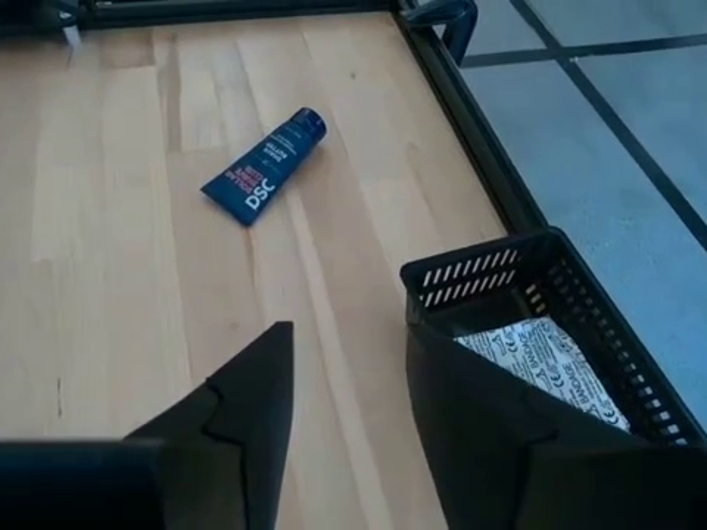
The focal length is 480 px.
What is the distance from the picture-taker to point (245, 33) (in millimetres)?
451

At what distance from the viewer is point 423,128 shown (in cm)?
41.5

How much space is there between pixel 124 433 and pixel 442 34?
45.3cm

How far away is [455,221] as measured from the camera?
368 mm

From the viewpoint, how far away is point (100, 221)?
320 millimetres

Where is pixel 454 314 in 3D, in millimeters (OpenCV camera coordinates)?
(65, 32, 321)

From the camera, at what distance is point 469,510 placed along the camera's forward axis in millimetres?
78

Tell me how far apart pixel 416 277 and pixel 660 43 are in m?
2.455

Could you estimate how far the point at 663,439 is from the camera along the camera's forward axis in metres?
0.267

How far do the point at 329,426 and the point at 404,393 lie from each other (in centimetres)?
5.0

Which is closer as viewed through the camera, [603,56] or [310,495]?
[310,495]

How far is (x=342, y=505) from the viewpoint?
256 mm

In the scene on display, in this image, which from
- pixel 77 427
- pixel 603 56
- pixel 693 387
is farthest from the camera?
pixel 603 56

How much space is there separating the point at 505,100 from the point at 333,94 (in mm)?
1566

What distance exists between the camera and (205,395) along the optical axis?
0.068 m

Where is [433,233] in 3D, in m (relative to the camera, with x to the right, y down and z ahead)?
(0.058, -0.023, 0.359)

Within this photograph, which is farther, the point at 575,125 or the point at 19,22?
the point at 575,125
